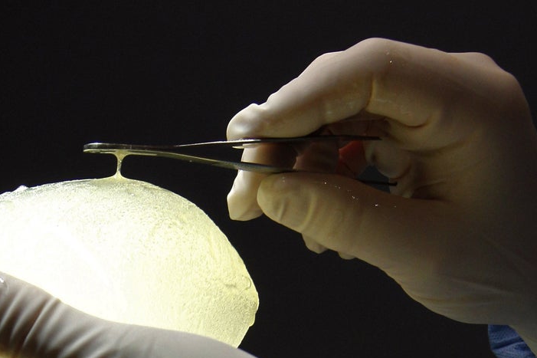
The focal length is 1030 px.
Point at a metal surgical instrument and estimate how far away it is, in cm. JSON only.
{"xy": [237, 144], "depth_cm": 42.3}
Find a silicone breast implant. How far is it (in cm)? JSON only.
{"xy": [67, 262], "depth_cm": 36.6}
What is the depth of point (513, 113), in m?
0.440
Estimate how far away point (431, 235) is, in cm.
45.1
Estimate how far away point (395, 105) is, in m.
0.428
